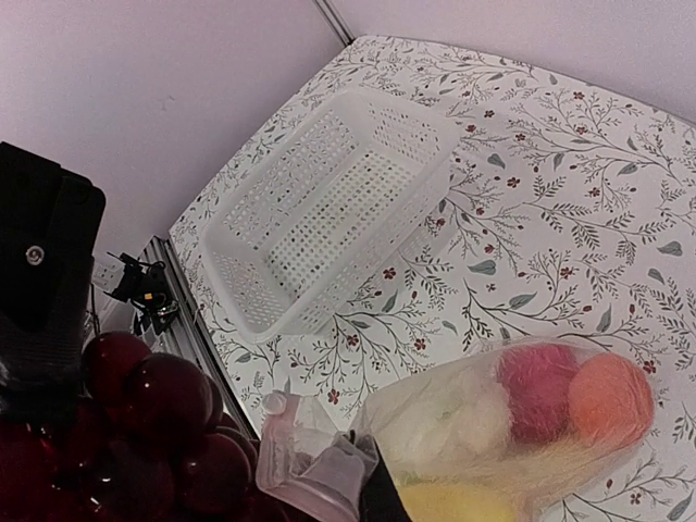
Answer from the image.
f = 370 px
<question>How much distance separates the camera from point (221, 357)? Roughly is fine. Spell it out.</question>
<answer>Five hundred fifty-two millimetres</answer>
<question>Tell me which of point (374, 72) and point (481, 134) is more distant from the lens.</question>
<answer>Point (374, 72)</answer>
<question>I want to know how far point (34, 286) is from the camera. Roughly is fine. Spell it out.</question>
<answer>Eighty-five millimetres</answer>
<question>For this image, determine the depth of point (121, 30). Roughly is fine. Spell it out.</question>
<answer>Five hundred seventy-six millimetres</answer>
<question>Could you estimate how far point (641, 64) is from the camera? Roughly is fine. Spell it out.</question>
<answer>Three hundred forty-nine millimetres</answer>
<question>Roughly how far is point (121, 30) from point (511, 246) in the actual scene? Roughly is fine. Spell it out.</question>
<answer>Eight hundred thirty-two millimetres</answer>
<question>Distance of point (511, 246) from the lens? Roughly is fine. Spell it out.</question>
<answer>Four hundred five millimetres</answer>
